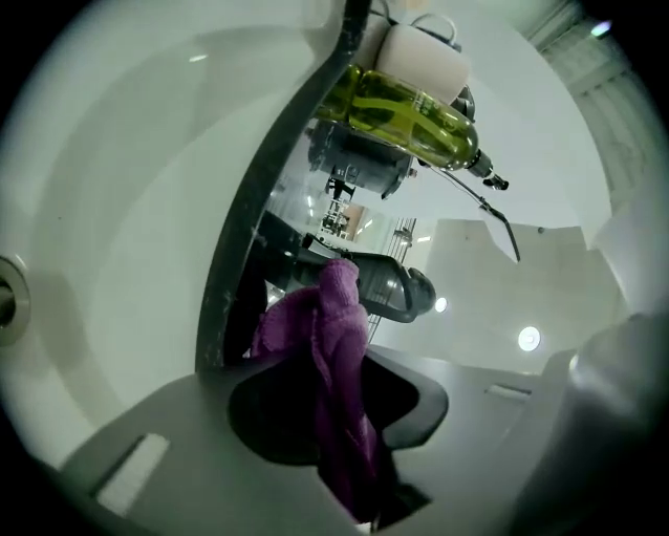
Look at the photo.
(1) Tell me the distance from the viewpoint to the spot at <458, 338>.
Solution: The spot at <458, 338> sits about 3.61m away.
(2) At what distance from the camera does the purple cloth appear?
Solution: The camera is 0.09m from the purple cloth.
